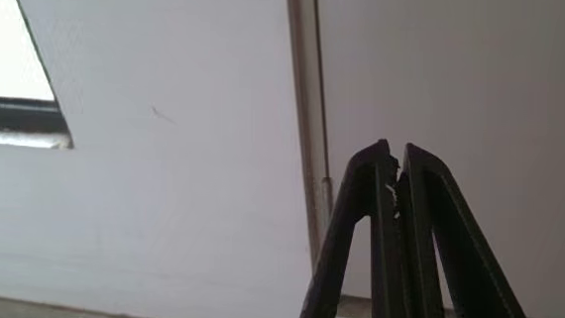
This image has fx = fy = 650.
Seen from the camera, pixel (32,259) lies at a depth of 53 in.
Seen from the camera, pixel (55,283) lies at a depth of 54 in.
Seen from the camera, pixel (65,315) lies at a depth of 56 in.
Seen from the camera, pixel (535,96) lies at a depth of 35 in.
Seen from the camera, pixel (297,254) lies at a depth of 45 in.
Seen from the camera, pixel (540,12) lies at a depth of 32 in.
